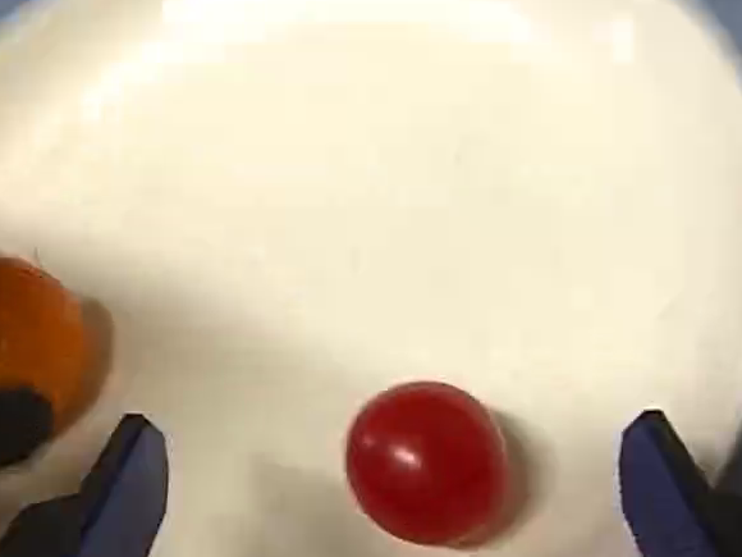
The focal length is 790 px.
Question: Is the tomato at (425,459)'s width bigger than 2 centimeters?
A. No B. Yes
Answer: B. Yes

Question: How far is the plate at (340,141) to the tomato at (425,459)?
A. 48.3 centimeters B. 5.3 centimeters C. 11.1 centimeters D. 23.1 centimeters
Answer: C. 11.1 centimeters

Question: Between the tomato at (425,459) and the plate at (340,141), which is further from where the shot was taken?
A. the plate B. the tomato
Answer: A. the plate

